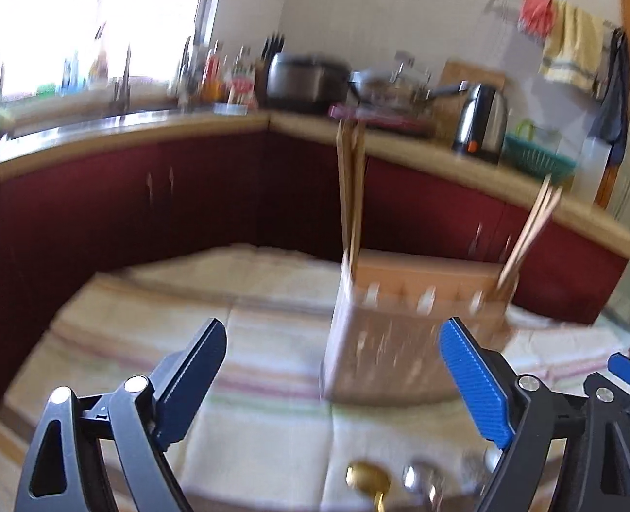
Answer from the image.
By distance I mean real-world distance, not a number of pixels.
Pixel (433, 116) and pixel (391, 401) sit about 108.6 cm from each other.
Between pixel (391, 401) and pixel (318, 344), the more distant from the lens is pixel (318, 344).
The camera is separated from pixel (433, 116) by 101.6 cm.
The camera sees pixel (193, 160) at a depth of 70.5 cm.
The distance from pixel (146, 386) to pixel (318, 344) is 30.0 cm.
